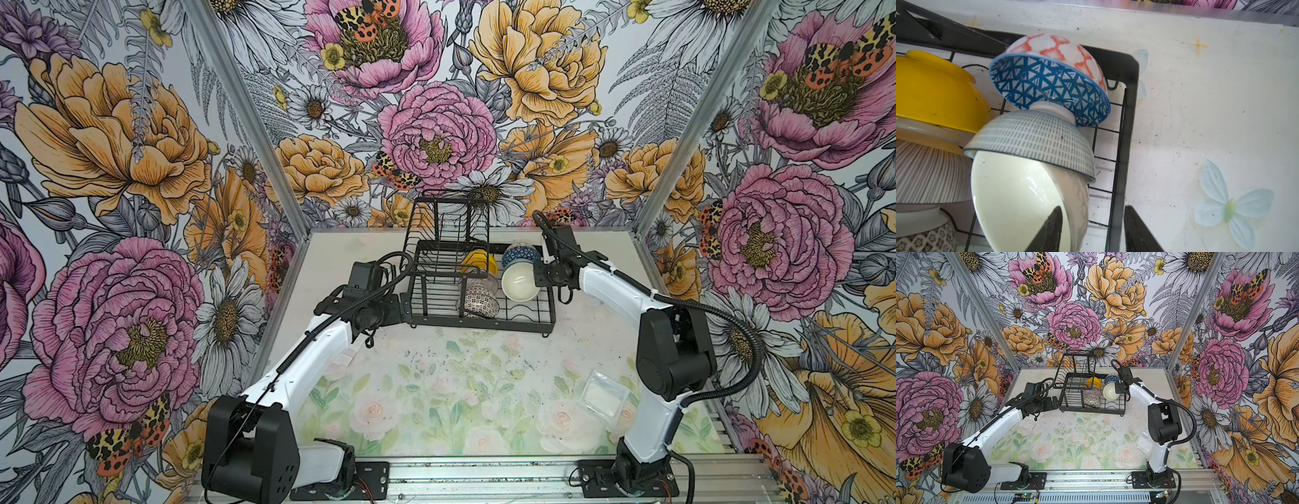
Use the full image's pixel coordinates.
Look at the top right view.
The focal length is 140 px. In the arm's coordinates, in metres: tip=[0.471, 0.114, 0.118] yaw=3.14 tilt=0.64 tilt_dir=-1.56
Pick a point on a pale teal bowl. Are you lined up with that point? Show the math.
Pale teal bowl: pixel (1035, 135)
Going straight down, the gripper lands at: (1093, 186)
Error right in the image: about -0.038 m
Error up in the image: about 0.049 m
Image right, in the arm's axes = (cos(yaw), sin(yaw)) = (cos(3.14), sin(3.14)) = (-1.000, 0.002)
Image up, in the arm's axes = (-sin(yaw), cos(yaw)) = (-0.002, -1.000)
Move = error right * image right + error up * image up = -0.038 * (-1.000, 0.002) + 0.049 * (-0.002, -1.000) = (0.038, -0.049) m
Target = tip + move = (0.471, 0.114) + (0.038, -0.049) = (0.509, 0.065) m
Length of the move = sqrt(0.038^2 + (-0.049)^2) = 0.062 m
Lined up (within 0.02 m)? 0.062 >= 0.02, so no
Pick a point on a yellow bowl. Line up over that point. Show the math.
Yellow bowl: pixel (935, 91)
Going straight down, the gripper lands at: (1093, 186)
Error right in the image: about -0.127 m
Error up in the image: about 0.086 m
Image right, in the arm's axes = (cos(yaw), sin(yaw)) = (cos(3.14), sin(3.14)) = (-1.000, 0.002)
Image up, in the arm's axes = (-sin(yaw), cos(yaw)) = (-0.002, -1.000)
Move = error right * image right + error up * image up = -0.127 * (-1.000, 0.002) + 0.086 * (-0.002, -1.000) = (0.127, -0.086) m
Target = tip + move = (0.471, 0.114) + (0.127, -0.086) = (0.598, 0.028) m
Length of the move = sqrt(0.127^2 + (-0.086)^2) = 0.153 m
Lined up already (within 0.02 m)? 0.153 >= 0.02, so no
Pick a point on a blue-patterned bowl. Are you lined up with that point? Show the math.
Blue-patterned bowl: pixel (1048, 85)
Going straight down, the gripper lands at: (1093, 186)
Error right in the image: about -0.056 m
Error up in the image: about 0.123 m
Image right, in the arm's axes = (cos(yaw), sin(yaw)) = (cos(3.14), sin(3.14)) = (-1.000, 0.002)
Image up, in the arm's axes = (-sin(yaw), cos(yaw)) = (-0.002, -1.000)
Move = error right * image right + error up * image up = -0.056 * (-1.000, 0.002) + 0.123 * (-0.002, -1.000) = (0.056, -0.123) m
Target = tip + move = (0.471, 0.114) + (0.056, -0.123) = (0.527, -0.009) m
Length of the move = sqrt(0.056^2 + (-0.123)^2) = 0.135 m
Lined up (within 0.02 m)? 0.135 >= 0.02, so no
